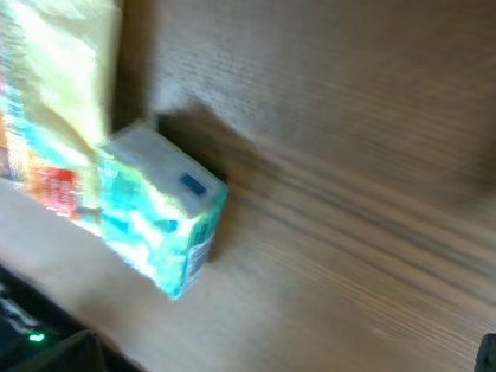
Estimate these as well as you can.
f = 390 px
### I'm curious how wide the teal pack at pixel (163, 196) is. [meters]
0.059 m.

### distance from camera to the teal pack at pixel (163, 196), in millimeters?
151 mm.

